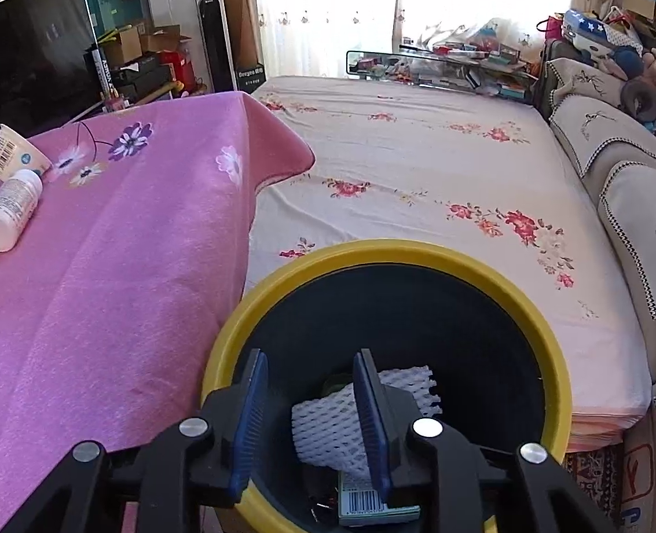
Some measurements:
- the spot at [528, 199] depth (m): 1.13
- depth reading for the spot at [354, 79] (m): 2.09
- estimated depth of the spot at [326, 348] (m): 0.31
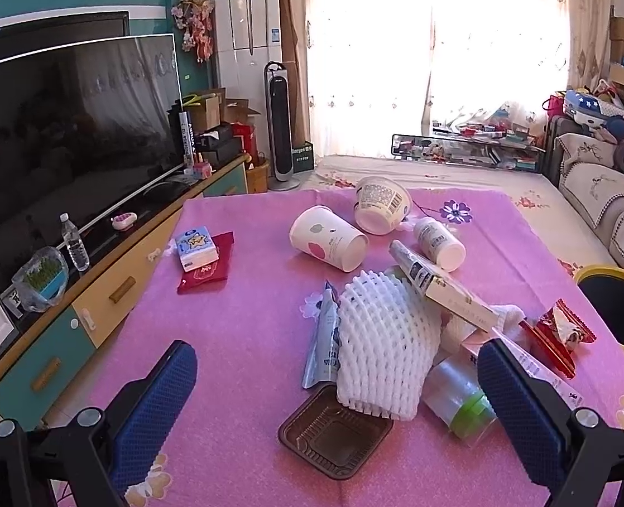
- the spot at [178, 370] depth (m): 0.10
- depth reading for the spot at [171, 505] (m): 0.20
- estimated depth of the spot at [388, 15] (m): 2.30
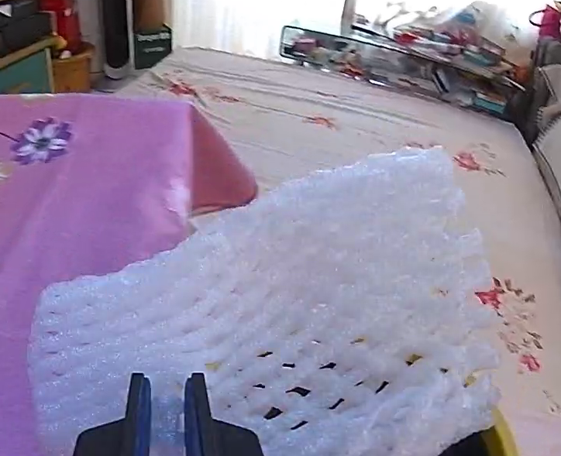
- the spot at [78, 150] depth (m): 0.37
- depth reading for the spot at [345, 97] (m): 2.04
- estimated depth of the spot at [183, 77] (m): 2.01
